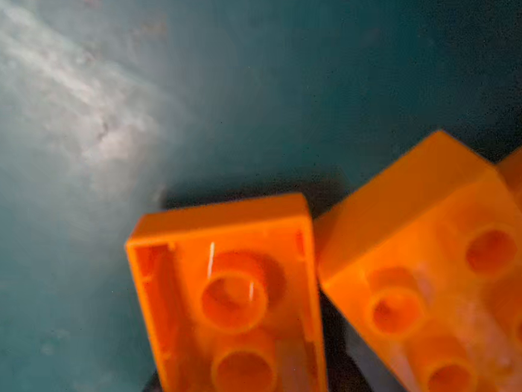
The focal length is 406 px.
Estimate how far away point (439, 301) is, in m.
0.07
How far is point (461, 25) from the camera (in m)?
0.07
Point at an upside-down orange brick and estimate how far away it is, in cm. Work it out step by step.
Position in the image: (248, 348)
Edges: (155, 361), (323, 345)
Span in the image = sqrt((323 - 155)^2 + (361 - 345)^2) = 169 px
True span ≈ 3.1 cm
Depth = focal length * true span / span in the image = 406 * 3.1 / 169 = 7.4 cm
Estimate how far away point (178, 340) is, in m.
0.08
